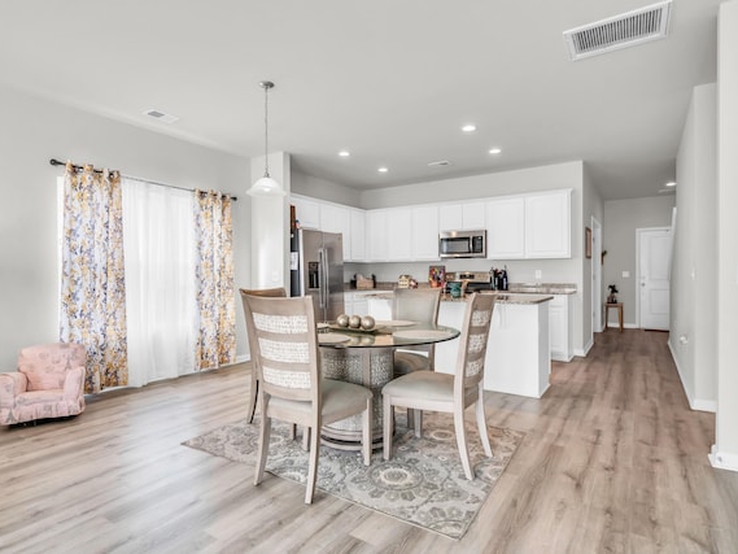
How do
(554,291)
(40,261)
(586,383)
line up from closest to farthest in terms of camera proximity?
(40,261) < (586,383) < (554,291)

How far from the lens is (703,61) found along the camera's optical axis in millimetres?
3154

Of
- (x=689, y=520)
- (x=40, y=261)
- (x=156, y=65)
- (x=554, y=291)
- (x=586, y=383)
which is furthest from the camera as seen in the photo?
(x=554, y=291)

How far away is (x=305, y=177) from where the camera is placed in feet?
21.3

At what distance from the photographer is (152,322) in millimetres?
4520

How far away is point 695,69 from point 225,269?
482 centimetres

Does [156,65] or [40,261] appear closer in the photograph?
[156,65]

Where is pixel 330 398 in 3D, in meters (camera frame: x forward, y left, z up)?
(2.31, 0.21, -0.66)

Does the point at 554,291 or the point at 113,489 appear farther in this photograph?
the point at 554,291

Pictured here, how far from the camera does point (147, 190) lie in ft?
14.7

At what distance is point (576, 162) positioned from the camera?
19.4 feet

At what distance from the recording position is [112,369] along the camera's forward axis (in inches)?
161

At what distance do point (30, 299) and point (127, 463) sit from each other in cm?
203

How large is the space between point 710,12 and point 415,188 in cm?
486

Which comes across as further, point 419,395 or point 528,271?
point 528,271

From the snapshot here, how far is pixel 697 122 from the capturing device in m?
3.61

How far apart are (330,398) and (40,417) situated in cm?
247

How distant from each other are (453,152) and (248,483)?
4.44 metres

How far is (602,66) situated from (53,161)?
15.0 ft

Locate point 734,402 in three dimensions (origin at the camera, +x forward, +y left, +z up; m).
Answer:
(2.51, -2.08, -0.72)

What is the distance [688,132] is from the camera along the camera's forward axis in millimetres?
4196

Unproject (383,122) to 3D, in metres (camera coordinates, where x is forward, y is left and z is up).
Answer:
(4.34, -0.14, 1.56)

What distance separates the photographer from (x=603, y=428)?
3177 millimetres
